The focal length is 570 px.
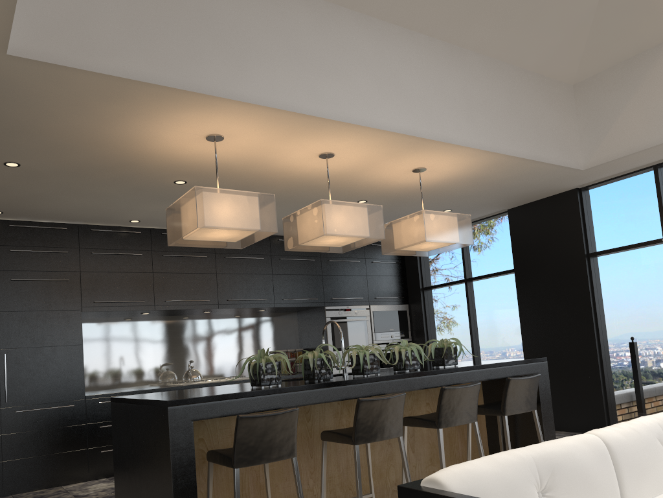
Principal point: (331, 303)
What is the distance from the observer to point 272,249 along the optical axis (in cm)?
690

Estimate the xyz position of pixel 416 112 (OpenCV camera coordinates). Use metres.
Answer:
(0.62, -1.38, 4.14)

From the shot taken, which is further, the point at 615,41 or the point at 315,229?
the point at 615,41

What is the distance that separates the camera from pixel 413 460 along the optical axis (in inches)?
176

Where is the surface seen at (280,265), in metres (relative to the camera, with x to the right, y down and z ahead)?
(-0.62, -0.46, 6.93)

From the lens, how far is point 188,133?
147 inches

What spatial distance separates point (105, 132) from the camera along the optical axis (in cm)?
360

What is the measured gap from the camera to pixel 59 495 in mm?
4938

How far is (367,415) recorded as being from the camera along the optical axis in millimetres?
3445

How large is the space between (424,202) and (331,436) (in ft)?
10.5

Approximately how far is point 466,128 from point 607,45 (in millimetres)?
1571

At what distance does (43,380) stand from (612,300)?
557 centimetres

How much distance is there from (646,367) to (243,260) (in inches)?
171

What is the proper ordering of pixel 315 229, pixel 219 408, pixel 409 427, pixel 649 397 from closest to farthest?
1. pixel 219 408
2. pixel 315 229
3. pixel 409 427
4. pixel 649 397

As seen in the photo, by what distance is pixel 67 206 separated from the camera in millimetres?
5104

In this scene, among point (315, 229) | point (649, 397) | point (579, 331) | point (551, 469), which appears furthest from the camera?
point (579, 331)

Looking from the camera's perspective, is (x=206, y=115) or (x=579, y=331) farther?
(x=579, y=331)

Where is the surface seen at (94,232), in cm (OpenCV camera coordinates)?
(-239, -72, 576)

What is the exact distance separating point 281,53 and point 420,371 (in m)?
2.22

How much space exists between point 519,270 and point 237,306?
3.24m

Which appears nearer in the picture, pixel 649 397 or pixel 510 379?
pixel 510 379

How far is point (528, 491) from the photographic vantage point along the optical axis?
2.09 meters

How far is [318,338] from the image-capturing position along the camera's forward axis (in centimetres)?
736
